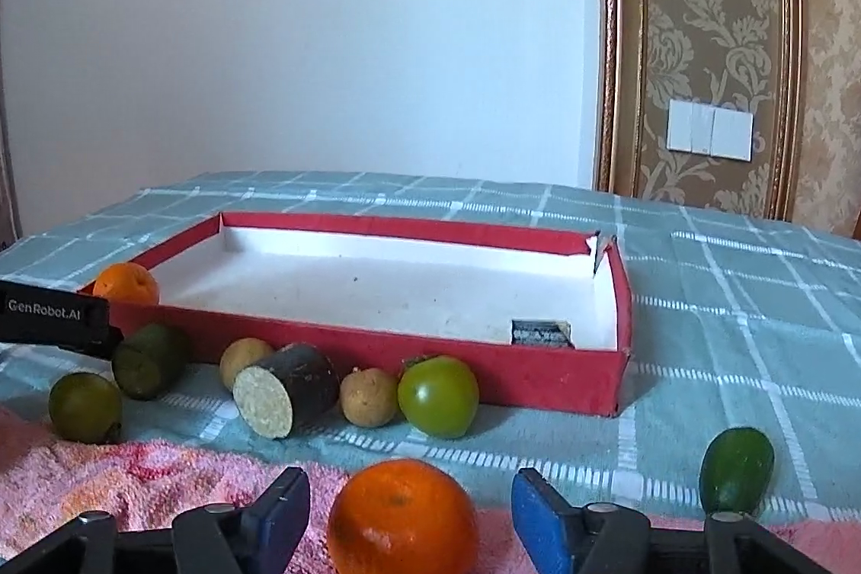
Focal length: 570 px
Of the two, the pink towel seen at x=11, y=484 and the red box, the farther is the red box.
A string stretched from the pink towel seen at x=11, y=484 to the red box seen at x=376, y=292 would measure 26 centimetres.
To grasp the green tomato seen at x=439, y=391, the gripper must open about 3 centimetres.
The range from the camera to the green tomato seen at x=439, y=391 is 23 centimetres.
